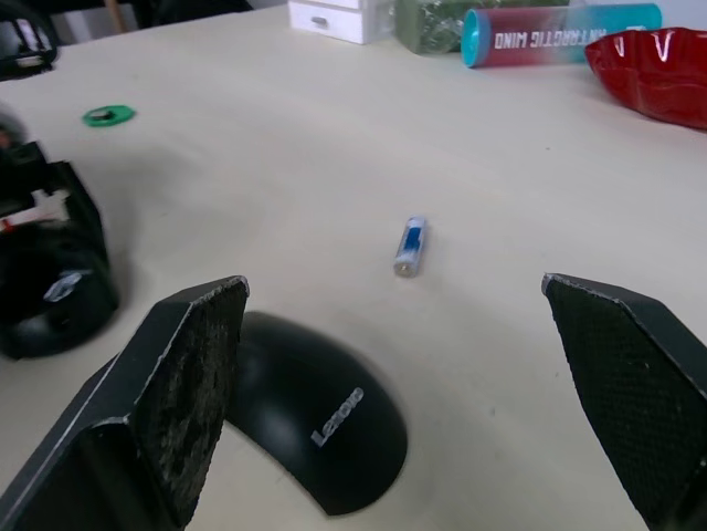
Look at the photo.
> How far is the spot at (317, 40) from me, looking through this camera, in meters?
Around 0.645 meters
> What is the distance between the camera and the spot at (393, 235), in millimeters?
Around 274 millimeters
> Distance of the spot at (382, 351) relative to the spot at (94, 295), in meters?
Around 0.150 meters
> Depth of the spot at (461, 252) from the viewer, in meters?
Around 0.261 meters
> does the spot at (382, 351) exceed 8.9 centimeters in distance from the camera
Yes
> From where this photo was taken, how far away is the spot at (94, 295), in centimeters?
Around 22.0 centimeters
